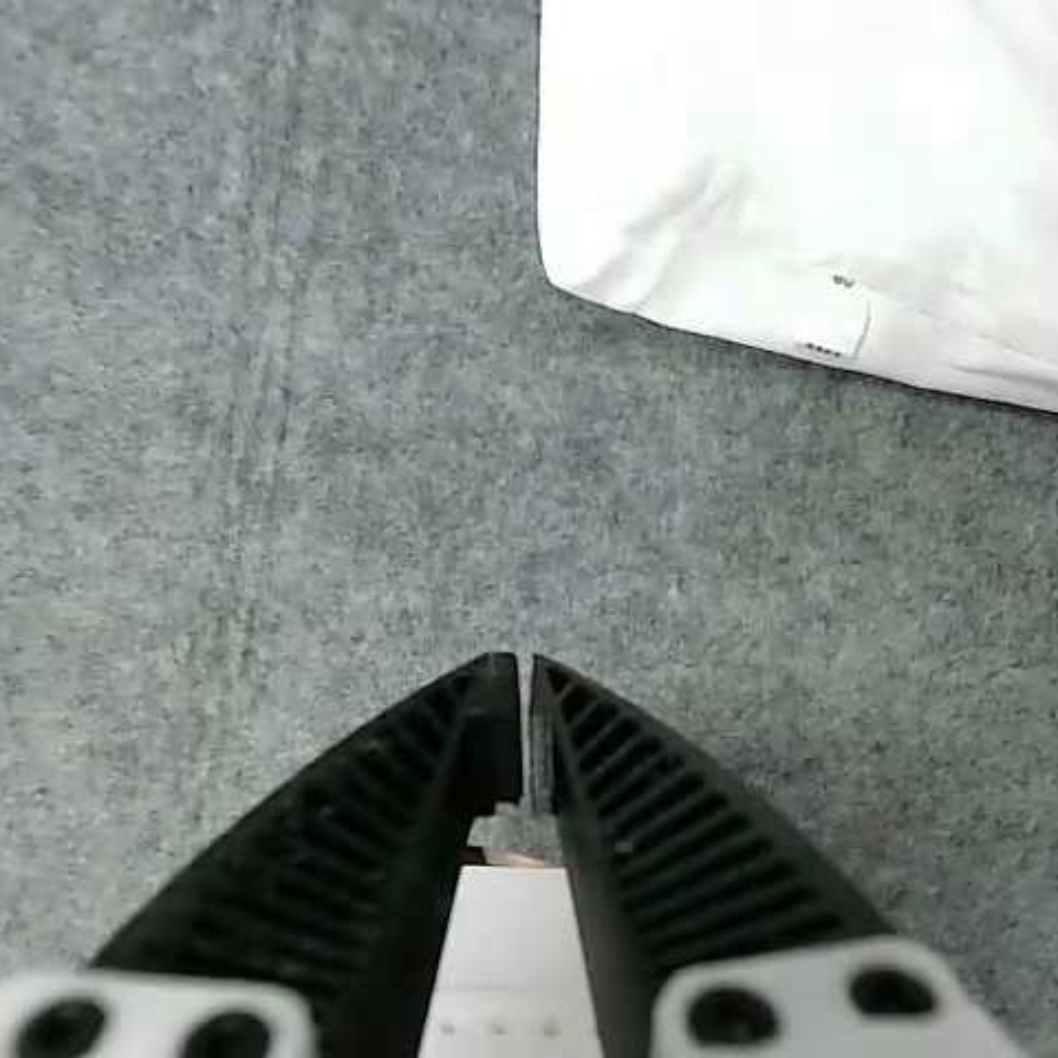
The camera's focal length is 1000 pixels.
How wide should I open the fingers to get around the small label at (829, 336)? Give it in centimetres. about 1.6 cm
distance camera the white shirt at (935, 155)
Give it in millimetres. about 207 mm
